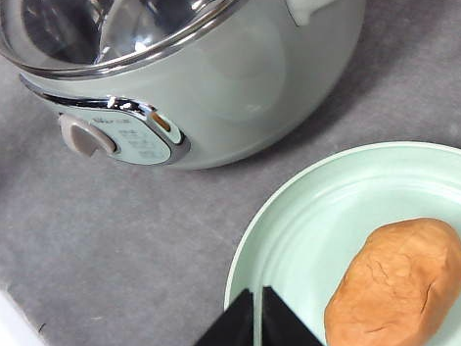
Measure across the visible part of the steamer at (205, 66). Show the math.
Real size ≈ 20.9 cm
Endpoints: (16, 66), (345, 66)
Size in the image = 345 − 16 = 329 px
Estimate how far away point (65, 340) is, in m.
0.341
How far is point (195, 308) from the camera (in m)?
0.314
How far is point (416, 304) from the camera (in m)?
0.213
